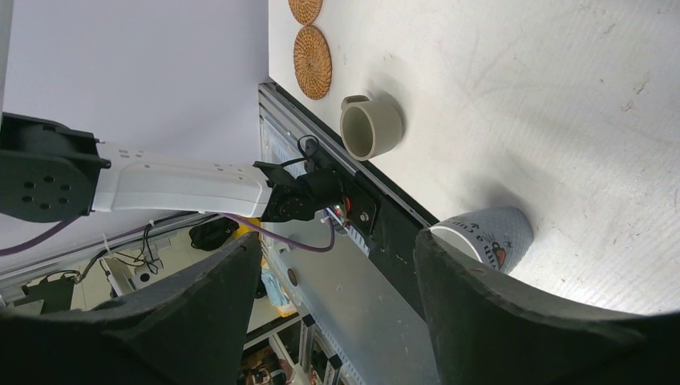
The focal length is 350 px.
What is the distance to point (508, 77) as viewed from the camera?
0.29 meters

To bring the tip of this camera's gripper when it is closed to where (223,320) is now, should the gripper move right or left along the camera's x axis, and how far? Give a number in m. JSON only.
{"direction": "left", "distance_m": 0.032}

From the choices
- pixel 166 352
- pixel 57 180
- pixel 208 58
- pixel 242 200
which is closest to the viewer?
pixel 166 352

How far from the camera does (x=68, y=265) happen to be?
718 mm

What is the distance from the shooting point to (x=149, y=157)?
1.258 ft

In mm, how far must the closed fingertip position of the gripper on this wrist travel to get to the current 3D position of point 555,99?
222

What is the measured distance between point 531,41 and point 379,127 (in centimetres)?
16.0

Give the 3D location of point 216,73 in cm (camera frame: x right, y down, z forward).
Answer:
(-24.2, -23.8, 67.0)

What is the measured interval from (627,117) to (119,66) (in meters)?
0.68

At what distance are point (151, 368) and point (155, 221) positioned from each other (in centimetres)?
81.6

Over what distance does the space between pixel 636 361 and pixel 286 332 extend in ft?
10.24

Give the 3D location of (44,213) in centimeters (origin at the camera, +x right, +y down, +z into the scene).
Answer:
(-26.4, 1.6, 30.6)

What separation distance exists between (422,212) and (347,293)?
0.31 metres

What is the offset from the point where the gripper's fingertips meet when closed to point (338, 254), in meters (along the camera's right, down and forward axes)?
(-0.002, 0.094, 0.504)

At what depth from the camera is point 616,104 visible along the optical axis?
0.767 ft

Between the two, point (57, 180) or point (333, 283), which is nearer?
point (57, 180)

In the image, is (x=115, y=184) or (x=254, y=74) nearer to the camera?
(x=115, y=184)

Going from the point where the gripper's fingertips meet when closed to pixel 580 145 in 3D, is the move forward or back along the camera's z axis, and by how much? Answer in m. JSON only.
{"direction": "forward", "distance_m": 0.109}

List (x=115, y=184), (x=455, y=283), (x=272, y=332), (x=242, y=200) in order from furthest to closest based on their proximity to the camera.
1. (x=272, y=332)
2. (x=242, y=200)
3. (x=115, y=184)
4. (x=455, y=283)

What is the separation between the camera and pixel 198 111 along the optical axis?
2.287 feet

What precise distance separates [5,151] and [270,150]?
53.3cm

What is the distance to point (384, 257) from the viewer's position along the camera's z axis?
0.52 meters

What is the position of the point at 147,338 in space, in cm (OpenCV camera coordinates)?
(-3.4, 2.6, 6.1)

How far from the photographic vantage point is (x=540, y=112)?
0.28 m

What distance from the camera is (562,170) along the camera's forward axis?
27.5 centimetres

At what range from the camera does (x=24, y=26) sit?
1.568 ft

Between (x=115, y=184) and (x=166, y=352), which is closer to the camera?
(x=166, y=352)
